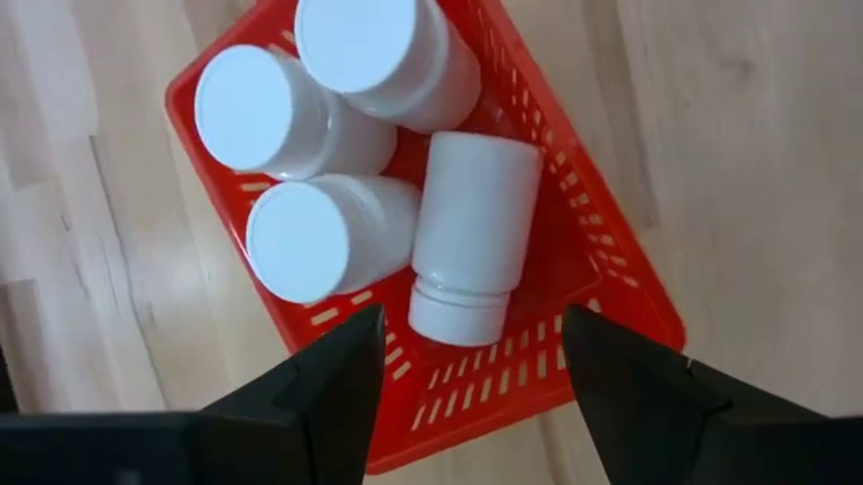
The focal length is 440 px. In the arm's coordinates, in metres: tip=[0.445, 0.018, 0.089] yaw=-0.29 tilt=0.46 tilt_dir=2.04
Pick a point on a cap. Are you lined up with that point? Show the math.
Cap: pixel (456, 317)
Where the gripper would land: (521, 288)
Offset right in the picture ≈ -0.015 m
Offset up in the picture ≈ -0.005 m
Picture right, in the arm's axes = (cos(yaw), sin(yaw)) = (cos(-0.29), sin(-0.29)) = (0.958, -0.286)
Picture up, in the arm's axes = (-sin(yaw), cos(yaw)) = (0.286, 0.958)
Move = offset right × picture right + offset up × picture up = -0.015 × (0.958, -0.286) + (-0.005) × (0.286, 0.958) = (-0.016, -0.001) m
Target = tip + move = (0.445, 0.018) + (-0.016, -0.001) = (0.429, 0.017) m
Length of the move = √((-0.016)² + (-0.001)²) = 0.016 m
Lined up (within 0.02 m)? 0.016 < 0.02, so yes
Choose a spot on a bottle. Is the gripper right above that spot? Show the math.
Bottle: pixel (483, 173)
Where the gripper would land: (521, 288)
Offset right in the picture ≈ -0.004 m
Offset up in the picture ≈ 0.042 m
Picture right, in the arm's axes = (cos(yaw), sin(yaw)) = (cos(-0.29), sin(-0.29)) = (0.958, -0.286)
Picture up, in the arm's axes = (-sin(yaw), cos(yaw)) = (0.286, 0.958)
Move = offset right × picture right + offset up × picture up = -0.004 × (0.958, -0.286) + 0.042 × (0.286, 0.958) = (0.008, 0.041) m
Target = tip + move = (0.445, 0.018) + (0.008, 0.041) = (0.453, 0.059) m
Length of the move = √(0.008² + 0.041²) = 0.042 m
Lined up (within 0.02 m)? 0.042 ≥ 0.02, so no
